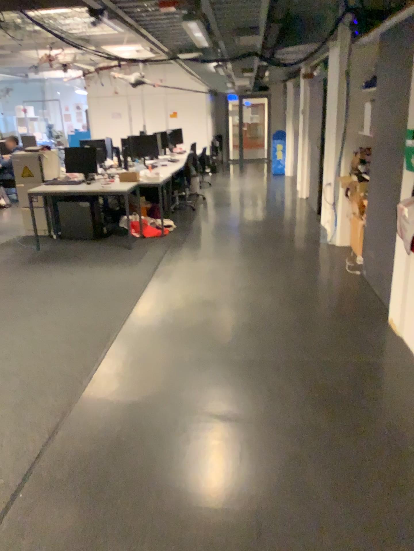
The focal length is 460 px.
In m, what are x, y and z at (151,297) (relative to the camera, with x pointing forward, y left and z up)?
(3.96, 0.48, -0.24)

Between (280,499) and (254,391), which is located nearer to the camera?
(280,499)

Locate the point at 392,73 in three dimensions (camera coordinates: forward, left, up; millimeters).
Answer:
(3215, -1314, 1386)

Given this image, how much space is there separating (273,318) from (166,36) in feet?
8.94

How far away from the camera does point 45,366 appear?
290cm

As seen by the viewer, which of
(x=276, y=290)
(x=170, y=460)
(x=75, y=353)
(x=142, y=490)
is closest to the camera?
(x=142, y=490)

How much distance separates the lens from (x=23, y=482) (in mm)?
1977

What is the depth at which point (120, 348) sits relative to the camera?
3.10m

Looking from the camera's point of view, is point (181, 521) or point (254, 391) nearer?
point (181, 521)

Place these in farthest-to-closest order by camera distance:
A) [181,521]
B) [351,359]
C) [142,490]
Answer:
[351,359], [142,490], [181,521]

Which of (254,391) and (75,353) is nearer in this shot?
(254,391)

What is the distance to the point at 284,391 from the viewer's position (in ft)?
8.36

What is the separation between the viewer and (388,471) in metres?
1.96

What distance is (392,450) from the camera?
2.08m

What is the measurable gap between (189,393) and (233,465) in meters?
0.62

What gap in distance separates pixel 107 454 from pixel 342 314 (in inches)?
82.5

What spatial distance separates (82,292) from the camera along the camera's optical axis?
13.5 ft

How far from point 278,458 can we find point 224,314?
1.61 metres

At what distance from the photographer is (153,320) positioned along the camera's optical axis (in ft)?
11.5

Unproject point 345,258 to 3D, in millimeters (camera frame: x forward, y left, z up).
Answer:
(4828, -1471, 118)

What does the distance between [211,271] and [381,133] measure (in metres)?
1.98

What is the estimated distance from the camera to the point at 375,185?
3.59 m

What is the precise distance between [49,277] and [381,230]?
3.11m
